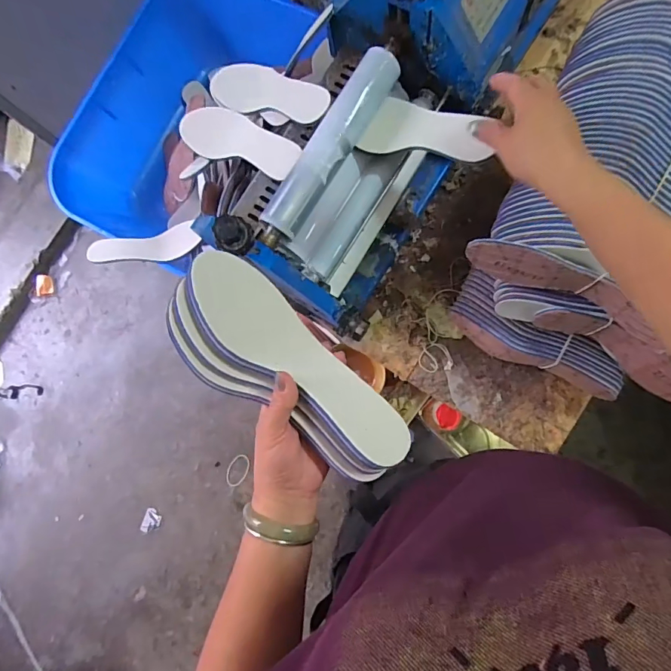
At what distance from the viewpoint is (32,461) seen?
1469mm

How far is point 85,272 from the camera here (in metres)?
1.54

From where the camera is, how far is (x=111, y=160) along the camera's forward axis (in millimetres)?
983

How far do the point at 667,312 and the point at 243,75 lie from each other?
2.074 ft

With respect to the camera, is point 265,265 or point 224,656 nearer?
point 224,656

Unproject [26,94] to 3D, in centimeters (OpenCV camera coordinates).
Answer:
(-77.4, -60.4, 109.2)

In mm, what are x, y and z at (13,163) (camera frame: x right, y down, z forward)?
(-1223, -652, 1657)

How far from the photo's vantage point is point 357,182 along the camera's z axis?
60.4 cm

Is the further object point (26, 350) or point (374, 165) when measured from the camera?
point (26, 350)

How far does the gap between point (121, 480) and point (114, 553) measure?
0.23 m

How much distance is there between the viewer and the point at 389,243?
26.29 inches

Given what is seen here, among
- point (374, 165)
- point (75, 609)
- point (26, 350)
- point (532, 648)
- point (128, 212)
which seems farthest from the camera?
point (26, 350)

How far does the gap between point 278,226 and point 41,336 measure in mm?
1386

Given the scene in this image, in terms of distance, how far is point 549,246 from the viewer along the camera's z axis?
46.1 cm

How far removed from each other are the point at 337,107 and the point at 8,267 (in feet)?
5.00

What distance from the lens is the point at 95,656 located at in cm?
137.2

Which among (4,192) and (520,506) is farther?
(4,192)

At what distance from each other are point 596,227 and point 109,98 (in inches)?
40.03

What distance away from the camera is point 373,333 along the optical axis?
2.248 ft

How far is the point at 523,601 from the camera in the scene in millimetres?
187

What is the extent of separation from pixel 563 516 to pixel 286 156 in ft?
1.78

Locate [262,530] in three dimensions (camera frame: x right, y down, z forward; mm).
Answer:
(-63, 169, 379)

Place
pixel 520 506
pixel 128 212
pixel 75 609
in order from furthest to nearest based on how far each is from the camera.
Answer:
pixel 75 609, pixel 128 212, pixel 520 506
